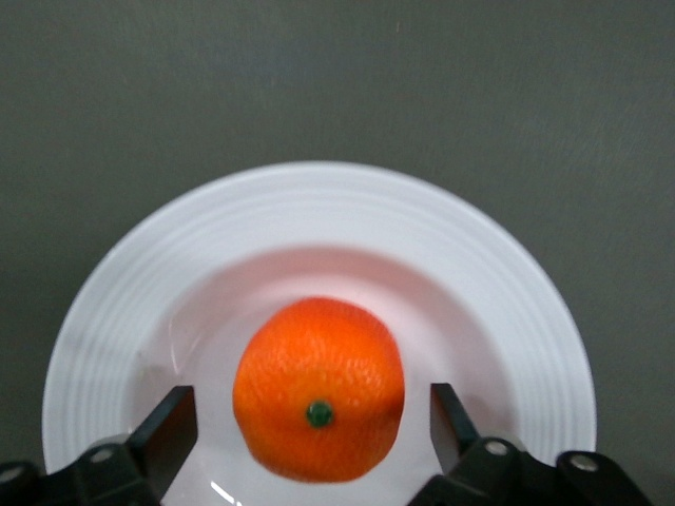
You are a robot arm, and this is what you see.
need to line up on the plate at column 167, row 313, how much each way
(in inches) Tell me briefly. Approximately 2.4 inches to the left and 1.5 inches up.
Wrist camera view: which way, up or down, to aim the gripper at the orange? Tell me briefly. Up from the camera's view.
